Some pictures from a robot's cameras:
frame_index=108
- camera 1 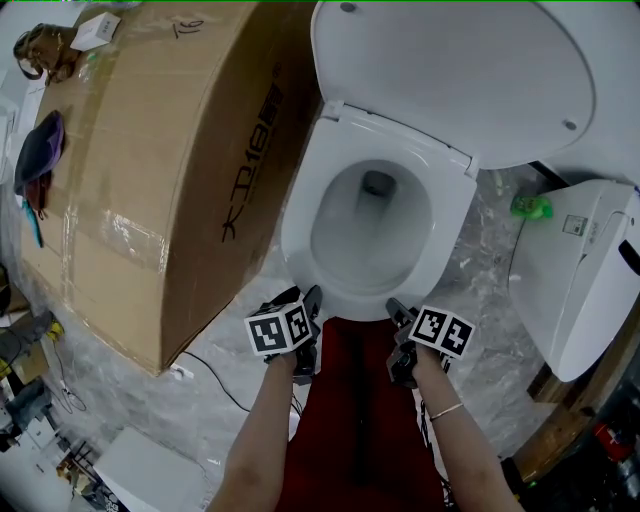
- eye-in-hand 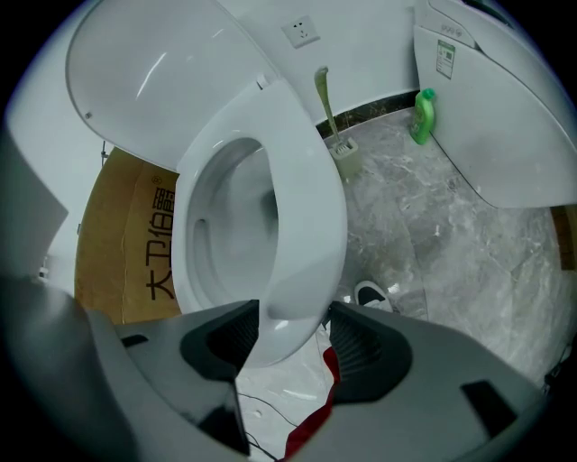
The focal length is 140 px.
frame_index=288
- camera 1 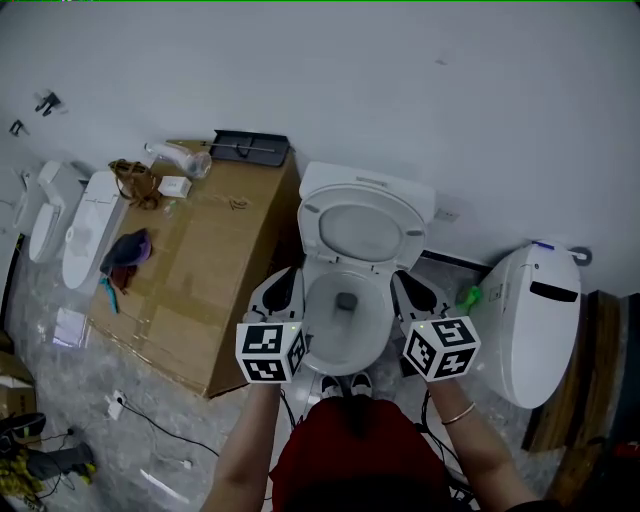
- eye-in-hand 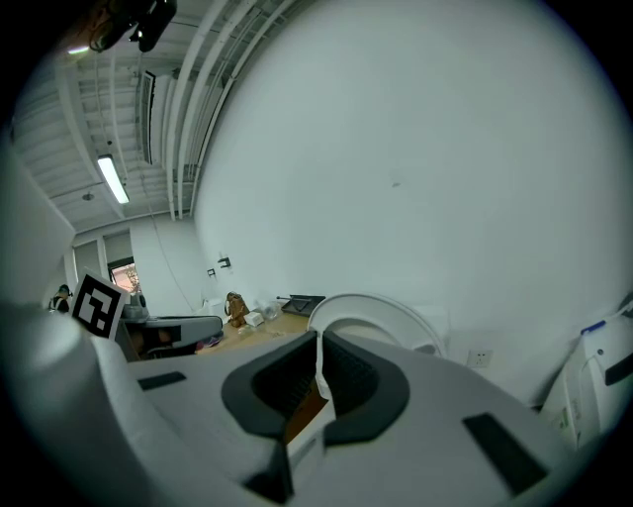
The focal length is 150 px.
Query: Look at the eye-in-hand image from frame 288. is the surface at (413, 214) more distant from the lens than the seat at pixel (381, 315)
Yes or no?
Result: Yes
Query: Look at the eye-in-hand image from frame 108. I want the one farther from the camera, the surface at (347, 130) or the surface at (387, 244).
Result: The surface at (347, 130)
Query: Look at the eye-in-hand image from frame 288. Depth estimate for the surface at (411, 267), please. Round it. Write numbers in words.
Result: Forty-one centimetres
